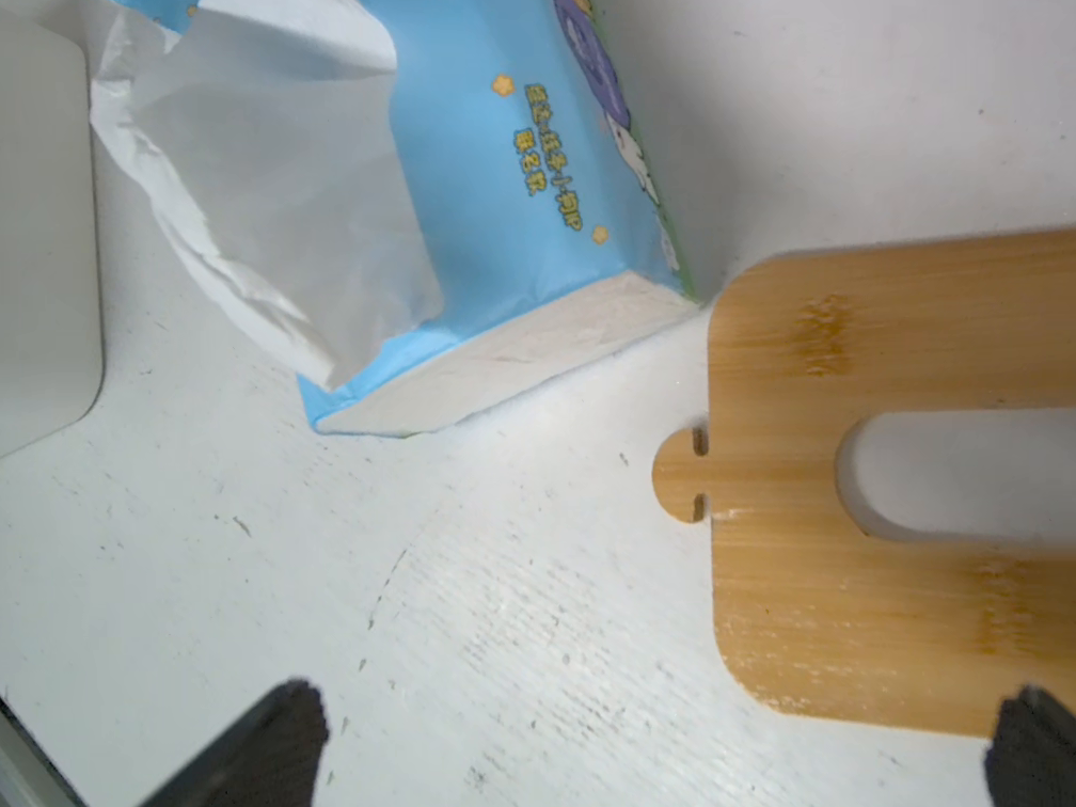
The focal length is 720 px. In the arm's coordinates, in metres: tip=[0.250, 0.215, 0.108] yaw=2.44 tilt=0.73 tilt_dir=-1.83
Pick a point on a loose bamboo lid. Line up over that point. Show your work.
Loose bamboo lid: pixel (1054, 655)
Where the gripper would land: (783, 598)
Gap right in the image: about 0.063 m
Gap up in the image: about -0.007 m
Image right, in the arm's axes = (cos(yaw), sin(yaw)) = (cos(2.44), sin(2.44)) = (-0.764, 0.645)
Image up, in the arm's axes = (-sin(yaw), cos(yaw)) = (-0.645, -0.764)
Move = gap right * image right + gap up * image up = 0.063 * (-0.764, 0.645) + (-0.007) * (-0.645, -0.764) = (-0.044, 0.046) m
New position = tip + move = (0.250, 0.215) + (-0.044, 0.046) = (0.206, 0.261) m
Length of the move = sqrt((-0.044)^2 + 0.046^2) = 0.064 m
Lined up to begin with (within 0.02 m)? 0.064 >= 0.02, so no
